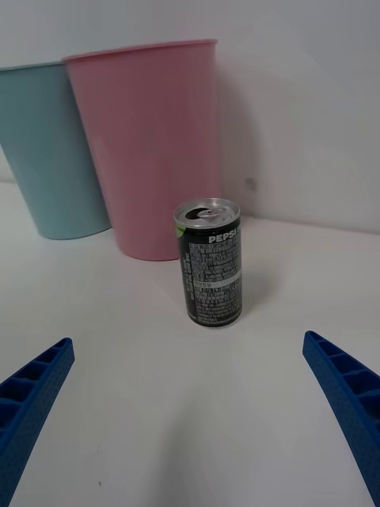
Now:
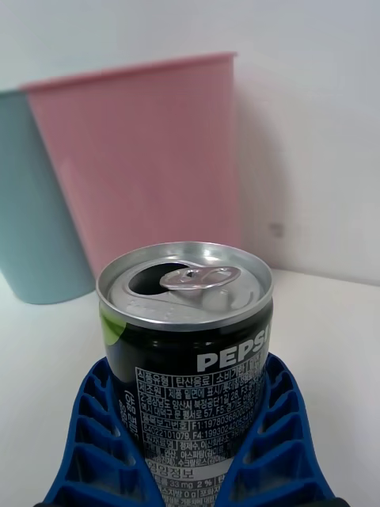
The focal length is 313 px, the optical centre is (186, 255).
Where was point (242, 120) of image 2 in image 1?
[224, 94]
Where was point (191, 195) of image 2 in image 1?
[181, 141]
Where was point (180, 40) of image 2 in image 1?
[178, 31]
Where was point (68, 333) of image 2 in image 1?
[85, 256]
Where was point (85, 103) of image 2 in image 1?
[111, 71]
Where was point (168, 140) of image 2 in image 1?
[165, 99]
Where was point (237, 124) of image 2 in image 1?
[221, 98]
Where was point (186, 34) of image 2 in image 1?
[183, 26]
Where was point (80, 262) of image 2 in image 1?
[95, 205]
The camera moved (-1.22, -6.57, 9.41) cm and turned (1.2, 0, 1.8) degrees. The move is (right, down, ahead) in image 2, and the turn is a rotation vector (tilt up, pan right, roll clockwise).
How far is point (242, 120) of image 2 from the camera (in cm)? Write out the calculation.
Match in image 1: (224, 94)
Lens distortion: small
With the camera's turn undone = (224, 94) rotated by (-1.2, 0, -1.8) degrees = (219, 101)
Disparity in x = 219 − 242 = -23 px
Pixels from centre = 219 − 186 = 33 px
Depth = (focal length × move right − pixels from centre × move ahead) ÷ disparity = (313 × (-1.22) − 33 × 9.41) ÷ (-23) = (-381.86 − 310.53) ÷ (-23) = -692.39 ÷ (-23) = 30.1 cm
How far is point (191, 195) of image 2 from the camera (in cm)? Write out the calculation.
Match in image 1: (181, 141)
Lens distortion: small
With the camera's turn undone = (181, 141) rotated by (-1.2, 0, -1.8) degrees = (178, 149)
Disparity in y = 149 − 195 = -46 px
Pixels from centre = 149 − 255 = -106 px
Depth = (focal length × move down − pixels from centre × move ahead) ÷ disparity = (313 × (-6.57) − (-106) × 9.41) ÷ (-46) = (-2056.41 − (-997.46)) ÷ (-46) = -1058.95 ÷ (-46) = 23.0 cm
